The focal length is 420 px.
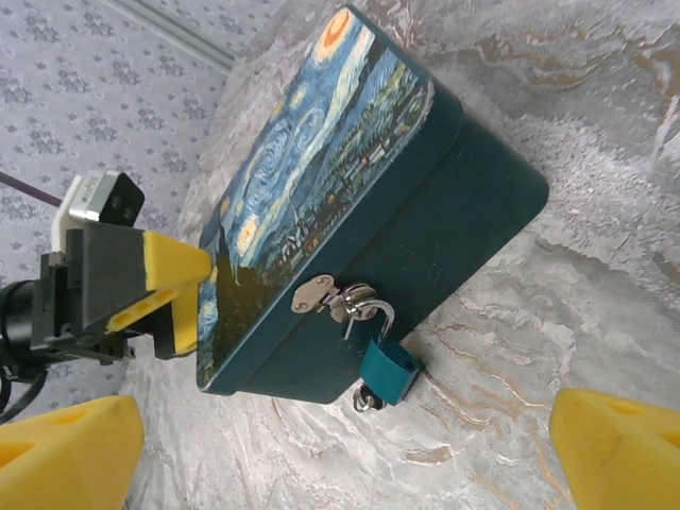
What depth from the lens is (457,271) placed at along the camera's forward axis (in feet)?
0.591

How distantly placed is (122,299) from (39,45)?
2.311 ft

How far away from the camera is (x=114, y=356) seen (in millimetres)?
260

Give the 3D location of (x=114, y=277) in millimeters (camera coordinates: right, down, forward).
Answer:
(-118, 12, 213)

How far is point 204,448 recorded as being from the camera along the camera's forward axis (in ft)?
1.147

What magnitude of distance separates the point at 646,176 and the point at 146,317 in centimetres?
31.8

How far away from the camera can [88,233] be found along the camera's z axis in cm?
21.9

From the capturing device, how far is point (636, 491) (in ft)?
0.225

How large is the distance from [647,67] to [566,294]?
89 mm

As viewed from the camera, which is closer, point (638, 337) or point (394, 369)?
point (638, 337)

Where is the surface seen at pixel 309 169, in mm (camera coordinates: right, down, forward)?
(-14, -37, 178)

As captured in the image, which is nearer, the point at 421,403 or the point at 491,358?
the point at 491,358

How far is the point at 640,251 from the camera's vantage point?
134 millimetres

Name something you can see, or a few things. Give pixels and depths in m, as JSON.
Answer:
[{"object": "painting-print box", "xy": [319, 191], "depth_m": 0.164}, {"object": "hasp", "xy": [316, 294], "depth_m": 0.165}, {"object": "blue padlock", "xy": [388, 370], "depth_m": 0.184}, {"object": "silvery key", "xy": [368, 400], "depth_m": 0.203}]

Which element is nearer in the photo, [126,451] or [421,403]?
[126,451]

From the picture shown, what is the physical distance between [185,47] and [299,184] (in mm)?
778

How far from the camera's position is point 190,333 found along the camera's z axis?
31.8 centimetres

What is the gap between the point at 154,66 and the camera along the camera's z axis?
774 mm
